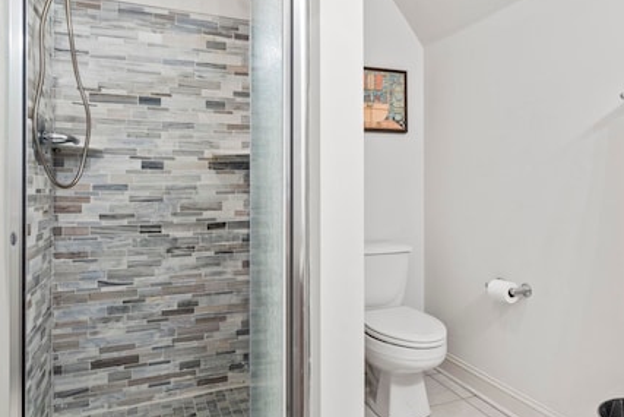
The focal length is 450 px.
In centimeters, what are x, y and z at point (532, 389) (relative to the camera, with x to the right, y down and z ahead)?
(98, 81, 184)

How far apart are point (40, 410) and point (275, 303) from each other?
3.93 feet

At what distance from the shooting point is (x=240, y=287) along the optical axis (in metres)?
2.27

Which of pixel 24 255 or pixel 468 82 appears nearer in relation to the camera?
pixel 24 255

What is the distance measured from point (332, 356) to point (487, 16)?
1.79 meters

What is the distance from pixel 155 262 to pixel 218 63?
3.24ft

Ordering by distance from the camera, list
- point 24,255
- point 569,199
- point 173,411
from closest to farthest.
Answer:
point 24,255 < point 569,199 < point 173,411

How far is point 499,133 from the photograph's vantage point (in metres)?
2.10

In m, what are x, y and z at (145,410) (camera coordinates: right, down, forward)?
(-0.75, 0.92, 2.04)

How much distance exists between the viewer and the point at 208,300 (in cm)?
223

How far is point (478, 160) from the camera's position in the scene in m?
2.24

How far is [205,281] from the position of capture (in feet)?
7.30

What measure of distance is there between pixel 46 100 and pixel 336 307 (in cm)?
138

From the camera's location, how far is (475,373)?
2.18 metres

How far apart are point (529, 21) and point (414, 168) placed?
1.02m

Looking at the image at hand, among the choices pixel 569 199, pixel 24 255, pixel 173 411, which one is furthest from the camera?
pixel 173 411

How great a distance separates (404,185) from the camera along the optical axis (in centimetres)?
268

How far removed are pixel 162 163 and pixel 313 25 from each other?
3.54ft

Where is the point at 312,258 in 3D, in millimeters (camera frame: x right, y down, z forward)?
(3, 156, 1379)

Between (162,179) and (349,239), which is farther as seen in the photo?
(162,179)

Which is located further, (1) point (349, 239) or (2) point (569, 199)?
(2) point (569, 199)

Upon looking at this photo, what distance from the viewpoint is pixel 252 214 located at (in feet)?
5.42

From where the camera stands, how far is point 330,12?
4.57ft
